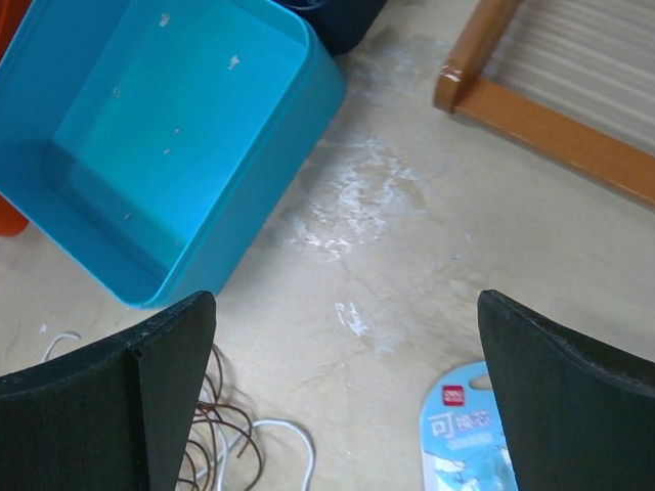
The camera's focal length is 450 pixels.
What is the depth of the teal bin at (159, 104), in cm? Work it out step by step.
Actual size ≈ 19.4 cm
Edge pixels: (16, 34), (277, 202)
Apparent size = √((277 - 16)² + (202 - 34)²) = 310 px
Depth = focal length · actual size / apparent size = 450 · 19.4 / 310 = 28.2 cm
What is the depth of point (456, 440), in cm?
25.0
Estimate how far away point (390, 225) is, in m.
0.27
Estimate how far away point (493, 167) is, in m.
0.25
